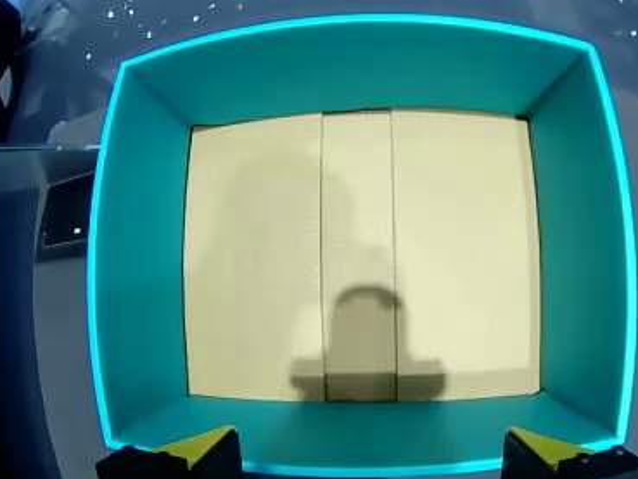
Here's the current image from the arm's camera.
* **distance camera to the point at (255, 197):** 14.0 in.
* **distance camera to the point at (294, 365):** 12.9 in.
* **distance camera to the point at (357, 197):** 13.4 in.
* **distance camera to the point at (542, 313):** 11.6 in.
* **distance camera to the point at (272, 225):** 13.7 in.
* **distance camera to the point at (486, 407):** 10.3 in.
